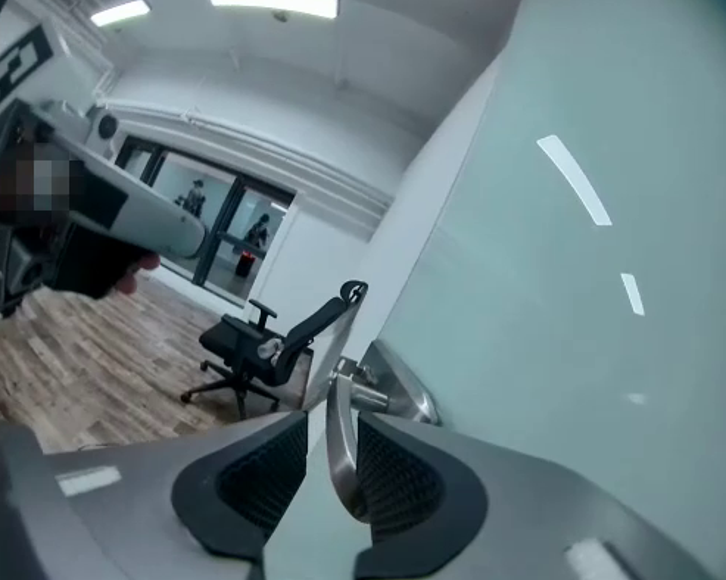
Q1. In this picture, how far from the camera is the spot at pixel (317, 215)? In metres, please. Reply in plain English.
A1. Measured from the camera, the spot at pixel (317, 215) is 2.35 meters away.

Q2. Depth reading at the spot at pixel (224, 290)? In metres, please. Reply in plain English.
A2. In this image, the depth of the spot at pixel (224, 290) is roughly 2.25 meters.

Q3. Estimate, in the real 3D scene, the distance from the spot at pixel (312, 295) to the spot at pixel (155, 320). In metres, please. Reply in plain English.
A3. The distance separating the spot at pixel (312, 295) and the spot at pixel (155, 320) is roughly 1.51 meters.

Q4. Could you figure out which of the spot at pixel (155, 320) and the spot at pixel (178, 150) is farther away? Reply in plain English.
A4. Out of the spot at pixel (155, 320) and the spot at pixel (178, 150), the one further from the camera is the spot at pixel (178, 150).

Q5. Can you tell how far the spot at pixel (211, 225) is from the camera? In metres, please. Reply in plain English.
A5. The camera is separated from the spot at pixel (211, 225) by 2.27 meters.

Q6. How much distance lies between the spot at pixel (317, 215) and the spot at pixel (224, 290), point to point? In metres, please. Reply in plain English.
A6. The actual distance between the spot at pixel (317, 215) and the spot at pixel (224, 290) is close to 1.36 meters.

